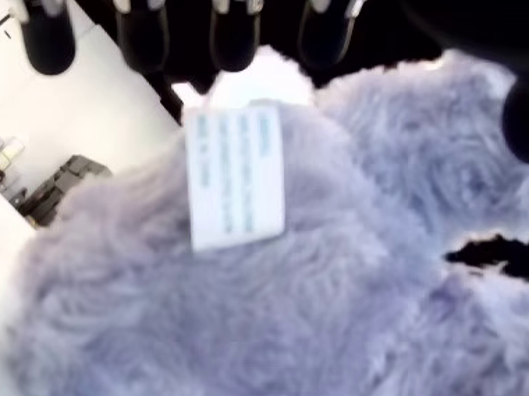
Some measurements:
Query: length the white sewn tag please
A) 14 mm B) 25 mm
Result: B)
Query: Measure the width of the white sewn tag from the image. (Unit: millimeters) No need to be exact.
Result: 18 mm
